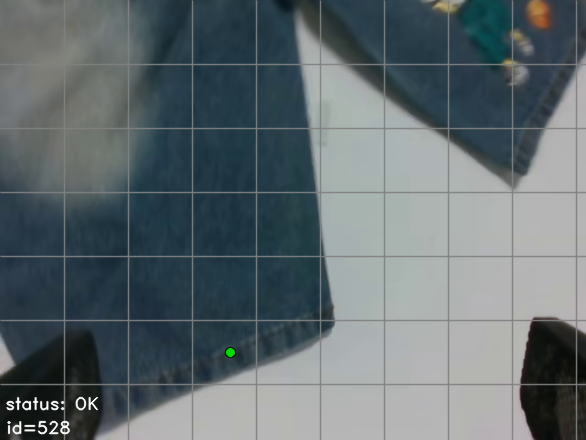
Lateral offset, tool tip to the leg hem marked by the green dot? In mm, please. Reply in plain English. 41 millimeters left, roughly.
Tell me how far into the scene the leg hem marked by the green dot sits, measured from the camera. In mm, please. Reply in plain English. The depth is 291 millimeters.
